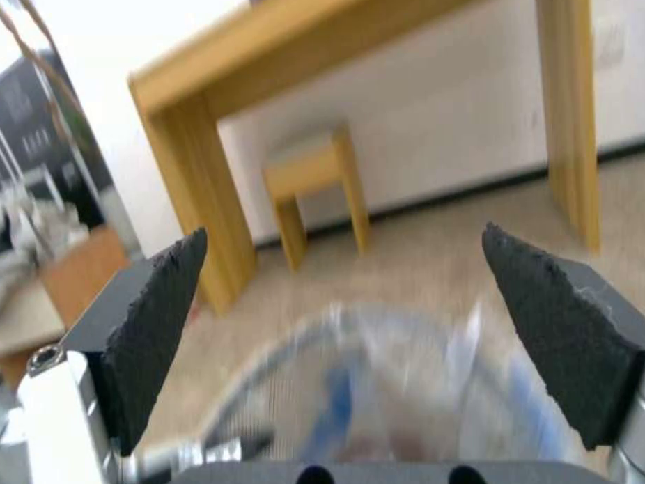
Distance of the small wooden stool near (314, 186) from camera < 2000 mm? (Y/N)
Y
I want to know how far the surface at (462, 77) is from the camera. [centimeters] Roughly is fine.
Roughly 133 cm.
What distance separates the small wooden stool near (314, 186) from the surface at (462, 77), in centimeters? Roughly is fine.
I'd say 66 cm.
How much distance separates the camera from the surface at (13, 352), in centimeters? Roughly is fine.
Estimated at 113 cm.
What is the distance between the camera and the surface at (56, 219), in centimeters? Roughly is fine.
About 123 cm from the camera.
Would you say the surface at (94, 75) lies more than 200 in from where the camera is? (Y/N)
N
